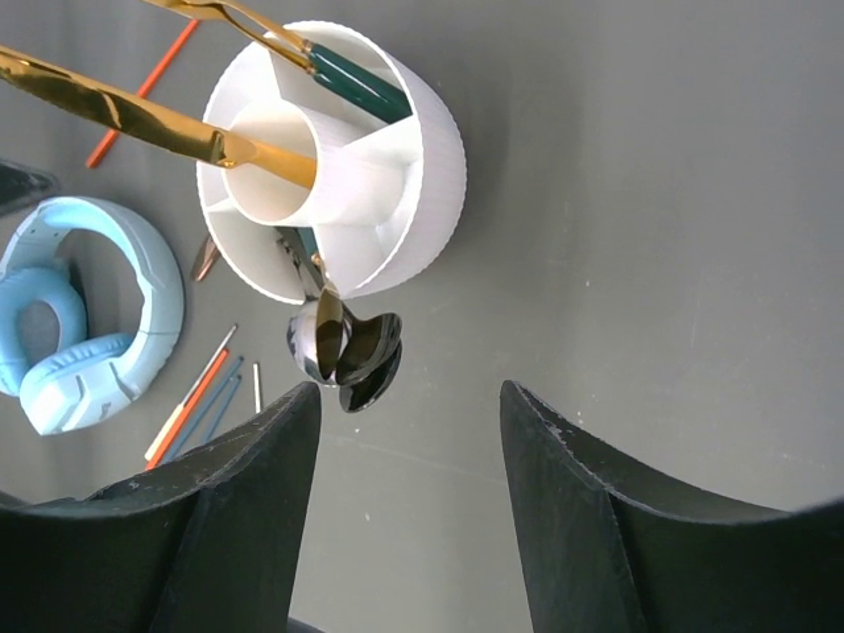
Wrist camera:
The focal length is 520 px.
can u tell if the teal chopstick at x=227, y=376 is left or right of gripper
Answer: left
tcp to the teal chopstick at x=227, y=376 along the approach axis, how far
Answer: ~17.3 cm
